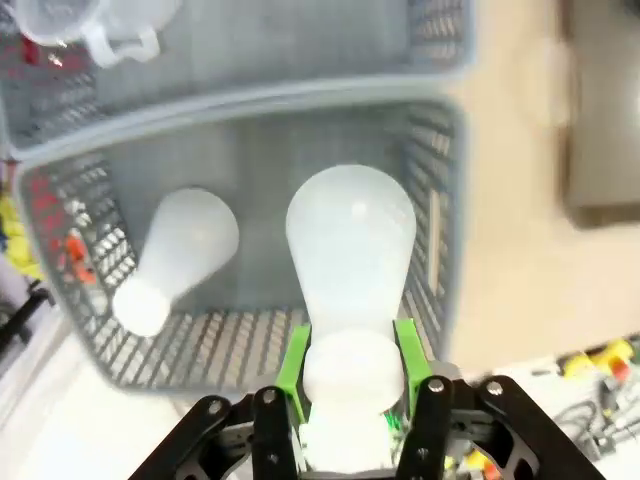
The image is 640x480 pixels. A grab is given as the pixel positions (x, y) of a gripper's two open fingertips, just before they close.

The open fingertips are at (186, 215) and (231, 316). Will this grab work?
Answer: No

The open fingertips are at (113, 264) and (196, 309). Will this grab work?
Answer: Yes

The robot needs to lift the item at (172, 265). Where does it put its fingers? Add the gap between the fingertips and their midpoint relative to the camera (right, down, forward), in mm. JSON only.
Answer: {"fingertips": [[130, 236], [182, 332]], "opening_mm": 85, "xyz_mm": [-118, 30, 239]}

